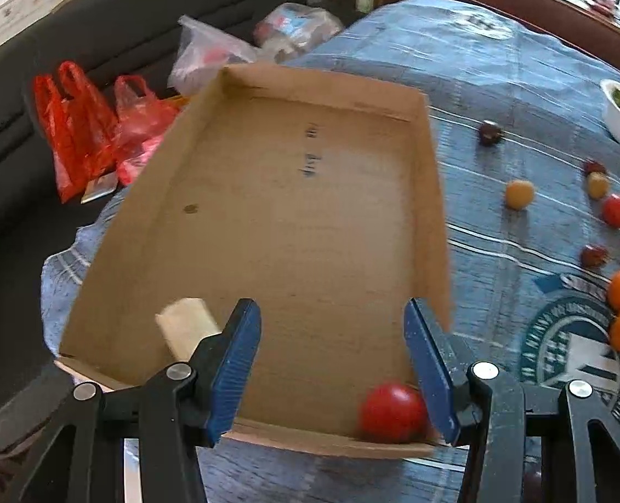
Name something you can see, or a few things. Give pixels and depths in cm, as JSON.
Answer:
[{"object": "pale fruit chunk", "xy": [186, 327], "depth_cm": 16.5}, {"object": "red tomato", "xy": [391, 411], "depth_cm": 15.1}, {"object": "cardboard tray", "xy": [293, 199], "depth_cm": 24.8}]

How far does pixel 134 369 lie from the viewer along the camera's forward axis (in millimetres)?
178

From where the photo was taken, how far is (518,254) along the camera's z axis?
22.4cm

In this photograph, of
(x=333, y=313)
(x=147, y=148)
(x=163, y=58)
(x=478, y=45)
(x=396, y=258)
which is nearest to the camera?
(x=333, y=313)

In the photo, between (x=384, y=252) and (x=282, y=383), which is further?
(x=384, y=252)

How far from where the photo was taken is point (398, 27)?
1.440 ft

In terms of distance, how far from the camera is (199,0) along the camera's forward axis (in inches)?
31.72

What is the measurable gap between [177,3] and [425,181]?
1.011 m

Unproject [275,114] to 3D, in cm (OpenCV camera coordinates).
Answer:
(-3.4, -13.0, 30.3)

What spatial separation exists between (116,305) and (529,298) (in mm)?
281

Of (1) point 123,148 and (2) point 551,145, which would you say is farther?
(1) point 123,148

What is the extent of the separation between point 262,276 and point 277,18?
2.974ft

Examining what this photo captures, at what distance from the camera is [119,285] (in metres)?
0.197

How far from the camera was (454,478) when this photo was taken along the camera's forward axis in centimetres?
14.5

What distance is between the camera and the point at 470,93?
31.8 centimetres

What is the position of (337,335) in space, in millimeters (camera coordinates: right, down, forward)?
(16, 49, 194)

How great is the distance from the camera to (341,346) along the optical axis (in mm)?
190

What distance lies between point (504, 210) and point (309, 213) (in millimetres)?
161
